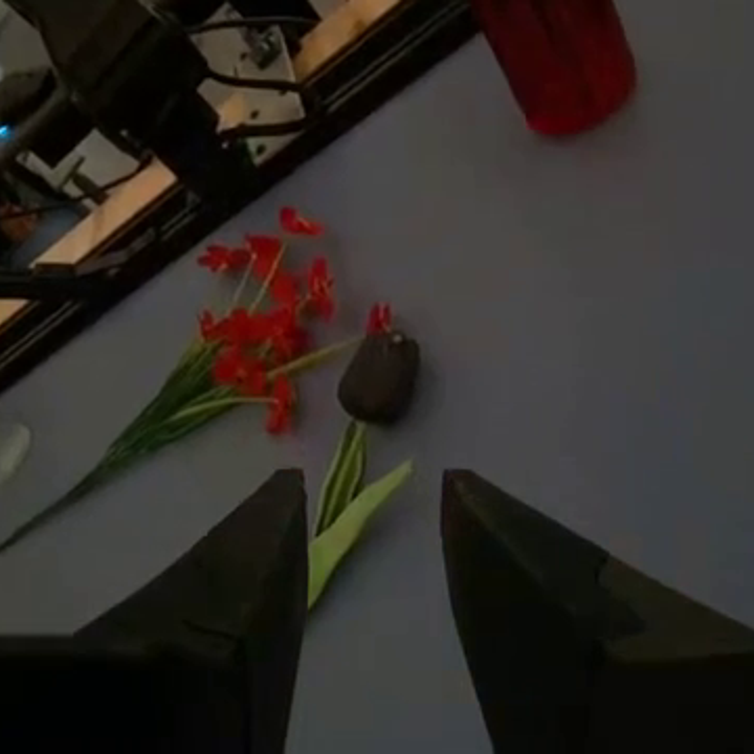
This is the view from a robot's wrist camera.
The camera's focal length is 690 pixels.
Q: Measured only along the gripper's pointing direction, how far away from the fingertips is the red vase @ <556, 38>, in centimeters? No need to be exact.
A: 25
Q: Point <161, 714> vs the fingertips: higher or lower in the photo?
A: lower
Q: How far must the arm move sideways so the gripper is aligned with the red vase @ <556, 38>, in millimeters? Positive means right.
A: 101
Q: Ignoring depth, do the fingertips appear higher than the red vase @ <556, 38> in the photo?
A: no
